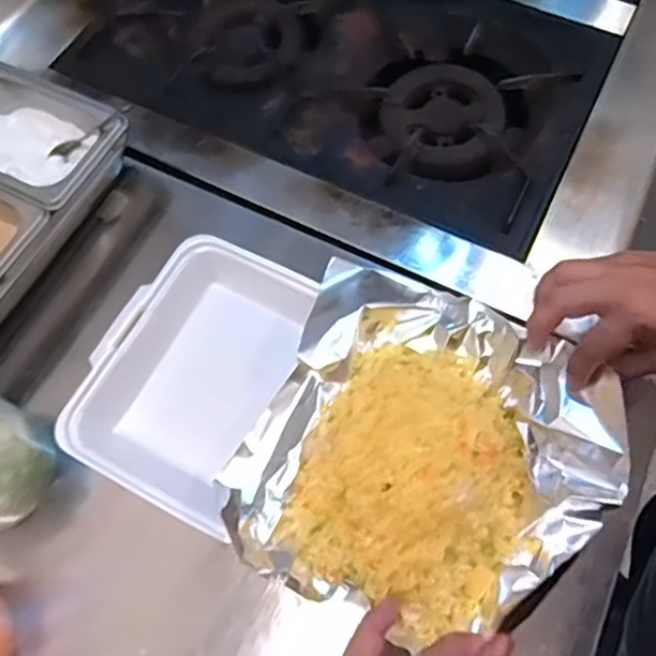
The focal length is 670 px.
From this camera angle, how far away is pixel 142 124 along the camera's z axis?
2.232 ft

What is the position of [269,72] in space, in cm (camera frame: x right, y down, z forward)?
(-6.5, -28.5, 71.4)

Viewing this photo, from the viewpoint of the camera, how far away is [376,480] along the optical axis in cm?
45.6

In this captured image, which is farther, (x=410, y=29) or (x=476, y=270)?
(x=410, y=29)

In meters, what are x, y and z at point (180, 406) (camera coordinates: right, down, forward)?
(-0.115, 0.058, 0.560)

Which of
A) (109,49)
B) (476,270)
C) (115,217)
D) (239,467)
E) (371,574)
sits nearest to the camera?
(371,574)

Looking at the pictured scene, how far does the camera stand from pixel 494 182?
2.010 feet

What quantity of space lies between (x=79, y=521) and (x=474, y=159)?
47.1 centimetres

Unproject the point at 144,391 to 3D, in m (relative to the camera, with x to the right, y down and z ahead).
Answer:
(-0.143, 0.046, 0.557)

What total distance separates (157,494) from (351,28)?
1.661 feet

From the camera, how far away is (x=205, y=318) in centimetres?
57.4

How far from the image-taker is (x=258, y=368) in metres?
0.57

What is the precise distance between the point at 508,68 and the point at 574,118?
0.340 feet

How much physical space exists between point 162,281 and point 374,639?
0.32 meters

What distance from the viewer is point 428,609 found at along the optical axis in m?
0.46

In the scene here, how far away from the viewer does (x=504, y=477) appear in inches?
19.00

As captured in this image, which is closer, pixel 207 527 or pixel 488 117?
pixel 207 527

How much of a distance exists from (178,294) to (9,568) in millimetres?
233

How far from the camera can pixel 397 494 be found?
444mm

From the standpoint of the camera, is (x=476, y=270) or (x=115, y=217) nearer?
(x=476, y=270)

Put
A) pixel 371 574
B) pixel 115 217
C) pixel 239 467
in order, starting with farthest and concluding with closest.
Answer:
pixel 115 217, pixel 239 467, pixel 371 574

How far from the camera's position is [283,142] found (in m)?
0.66

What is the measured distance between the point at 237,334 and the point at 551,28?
1.528ft
